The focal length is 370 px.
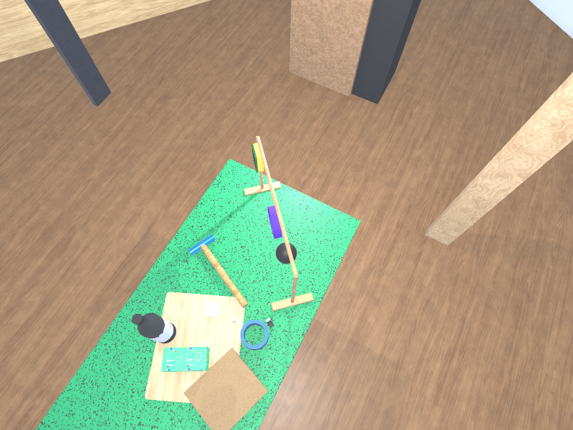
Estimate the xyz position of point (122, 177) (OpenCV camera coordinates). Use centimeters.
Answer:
(-109.8, -25.1, 246.9)

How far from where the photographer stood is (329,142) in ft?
8.565

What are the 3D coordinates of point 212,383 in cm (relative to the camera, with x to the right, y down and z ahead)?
(-25.3, 57.3, 126.0)

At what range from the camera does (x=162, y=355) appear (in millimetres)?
1265

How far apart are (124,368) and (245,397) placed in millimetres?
440

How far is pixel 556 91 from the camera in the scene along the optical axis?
4.032 ft

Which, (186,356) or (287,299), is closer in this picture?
(186,356)

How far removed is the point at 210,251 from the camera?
1.468 meters

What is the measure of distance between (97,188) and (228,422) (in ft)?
5.983

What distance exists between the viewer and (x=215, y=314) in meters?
1.342

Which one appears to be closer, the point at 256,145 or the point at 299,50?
the point at 256,145

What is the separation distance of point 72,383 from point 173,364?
365 mm

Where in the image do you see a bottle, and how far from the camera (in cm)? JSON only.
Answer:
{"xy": [155, 327], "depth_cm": 116.0}

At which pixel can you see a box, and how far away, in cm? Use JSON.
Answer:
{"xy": [185, 359], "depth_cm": 126.1}

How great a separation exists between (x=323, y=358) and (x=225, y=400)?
2.905 feet

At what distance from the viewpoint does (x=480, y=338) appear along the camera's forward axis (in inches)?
81.31

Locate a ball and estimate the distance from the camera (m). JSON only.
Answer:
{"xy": [213, 309], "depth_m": 1.336}

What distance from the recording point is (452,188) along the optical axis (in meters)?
2.468

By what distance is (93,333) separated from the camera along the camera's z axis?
2.047 m

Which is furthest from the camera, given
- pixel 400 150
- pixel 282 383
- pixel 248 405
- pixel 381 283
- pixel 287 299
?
pixel 400 150
